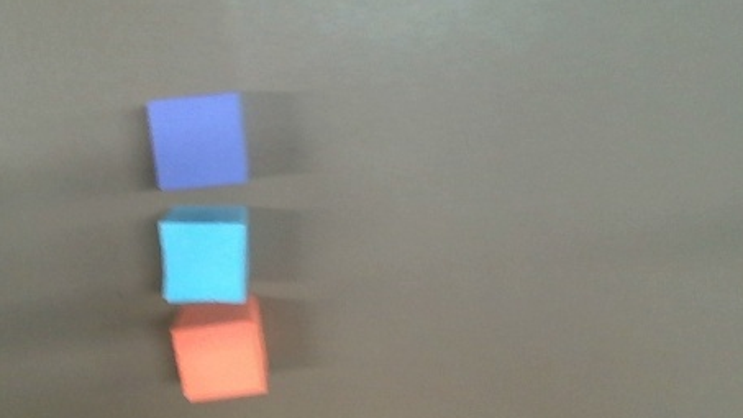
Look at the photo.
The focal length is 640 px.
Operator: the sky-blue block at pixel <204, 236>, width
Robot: Just about 6.2 centimetres.
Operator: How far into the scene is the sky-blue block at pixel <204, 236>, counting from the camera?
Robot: It's roughly 46.5 centimetres from the lens.
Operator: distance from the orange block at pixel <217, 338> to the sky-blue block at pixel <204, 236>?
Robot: I'd say 7.8 centimetres.
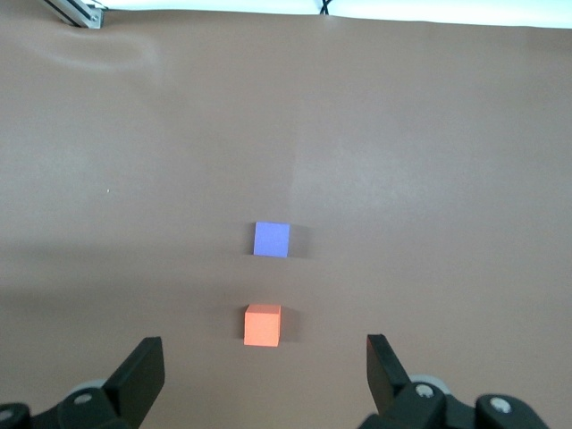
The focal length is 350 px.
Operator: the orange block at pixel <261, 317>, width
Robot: Just about 6.4 centimetres.
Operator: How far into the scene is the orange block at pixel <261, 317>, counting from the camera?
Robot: It's roughly 63.0 centimetres from the lens.
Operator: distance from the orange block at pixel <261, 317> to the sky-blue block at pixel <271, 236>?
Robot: I'd say 15.0 centimetres.
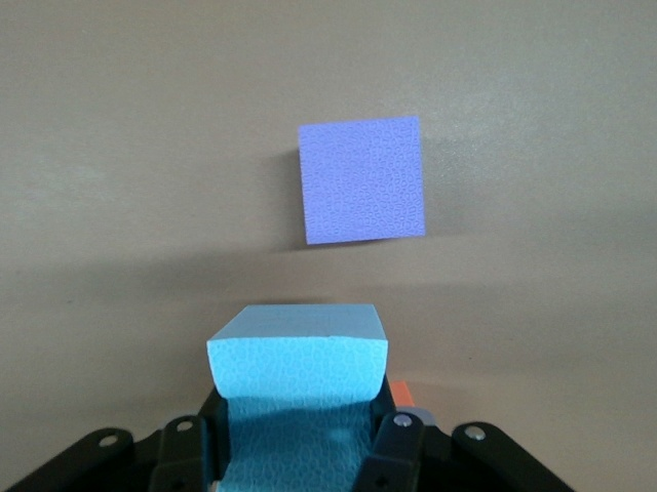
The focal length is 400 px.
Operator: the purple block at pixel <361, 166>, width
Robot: Just about 5.7 centimetres.
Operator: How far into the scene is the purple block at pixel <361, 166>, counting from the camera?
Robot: It's roughly 18.8 centimetres from the lens.
